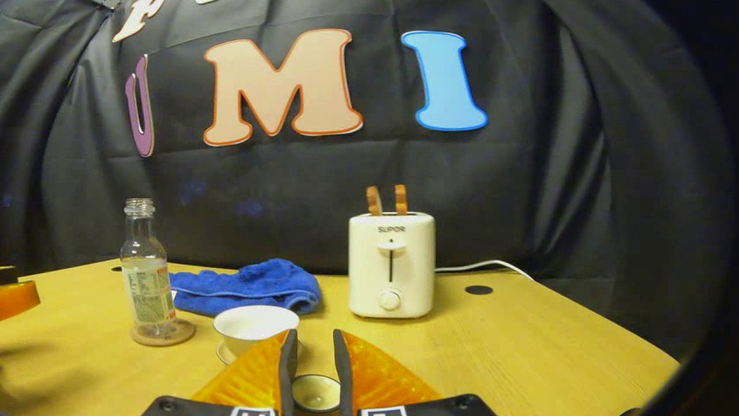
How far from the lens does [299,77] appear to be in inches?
22.24

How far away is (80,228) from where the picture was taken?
60.5 cm

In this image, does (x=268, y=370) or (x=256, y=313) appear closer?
(x=268, y=370)

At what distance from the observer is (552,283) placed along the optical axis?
59.6 cm

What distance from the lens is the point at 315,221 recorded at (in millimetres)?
622

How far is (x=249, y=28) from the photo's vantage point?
55.8 cm

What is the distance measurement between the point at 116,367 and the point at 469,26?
39.88 inches

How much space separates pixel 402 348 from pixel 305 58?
2.216ft

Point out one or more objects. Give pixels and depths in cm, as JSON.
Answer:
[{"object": "teacup lid", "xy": [315, 391], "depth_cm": 10.5}, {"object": "open teacup", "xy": [256, 327], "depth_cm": 26.0}]

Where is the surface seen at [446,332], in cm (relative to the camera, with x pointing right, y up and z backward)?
(11.2, -18.9, -33.9)

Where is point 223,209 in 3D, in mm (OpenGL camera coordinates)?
(-356, -4, -618)

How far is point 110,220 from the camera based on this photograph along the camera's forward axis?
61.1cm

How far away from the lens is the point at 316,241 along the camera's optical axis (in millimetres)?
634

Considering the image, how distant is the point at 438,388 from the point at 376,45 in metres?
0.727

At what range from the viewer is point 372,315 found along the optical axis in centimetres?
39.0

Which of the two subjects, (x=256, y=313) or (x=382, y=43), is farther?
(x=382, y=43)

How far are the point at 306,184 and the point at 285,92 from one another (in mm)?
249
